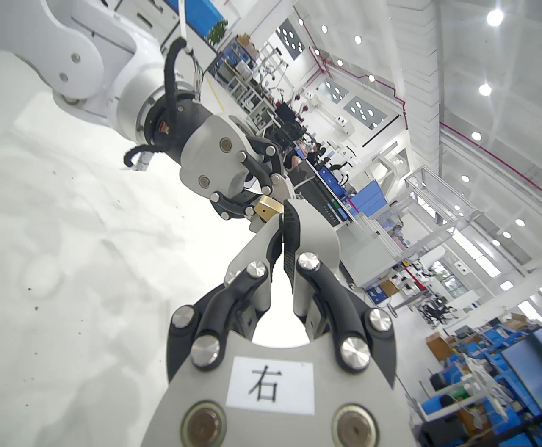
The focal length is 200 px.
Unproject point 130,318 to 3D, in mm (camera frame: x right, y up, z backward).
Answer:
(-162, -115, -216)

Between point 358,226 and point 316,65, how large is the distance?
5.937 metres

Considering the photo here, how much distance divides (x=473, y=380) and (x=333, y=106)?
23.399 feet

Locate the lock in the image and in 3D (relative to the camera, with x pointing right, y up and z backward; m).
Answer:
(266, 208), at (-0.005, 0.006, -0.161)

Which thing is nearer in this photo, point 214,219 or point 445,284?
point 214,219

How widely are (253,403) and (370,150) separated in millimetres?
7392

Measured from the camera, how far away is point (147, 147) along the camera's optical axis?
0.168 m

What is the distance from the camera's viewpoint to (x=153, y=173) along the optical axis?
0.397m

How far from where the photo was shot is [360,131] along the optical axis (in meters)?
6.377

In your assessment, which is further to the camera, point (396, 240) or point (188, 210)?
point (396, 240)

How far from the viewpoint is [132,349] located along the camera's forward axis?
19.8 centimetres

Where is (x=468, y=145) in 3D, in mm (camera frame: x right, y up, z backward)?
(4803, 1751, -4629)

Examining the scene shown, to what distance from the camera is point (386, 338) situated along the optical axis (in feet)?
0.226

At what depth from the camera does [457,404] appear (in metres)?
1.902

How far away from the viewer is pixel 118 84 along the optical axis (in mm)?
150

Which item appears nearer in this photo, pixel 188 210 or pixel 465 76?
pixel 188 210

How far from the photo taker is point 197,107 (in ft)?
0.544

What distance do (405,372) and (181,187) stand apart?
3.634 metres
